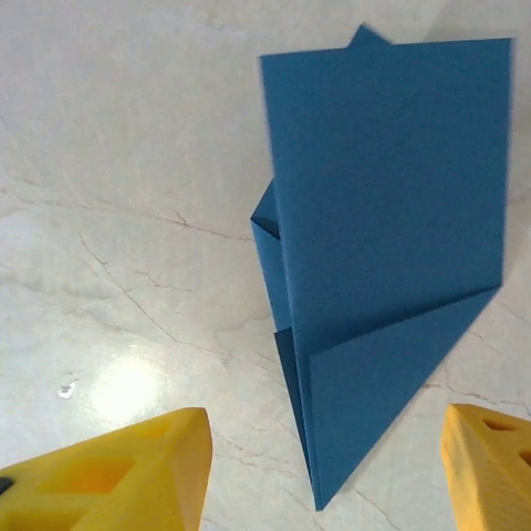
| est. distance the dark-blue paper at column 385, row 199 to the table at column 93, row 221 | 12.1 cm |
| width of the dark-blue paper | 10.4 cm |
| the dark-blue paper span | 16.5 cm |
| the table depth (from camera) | 18.2 cm |
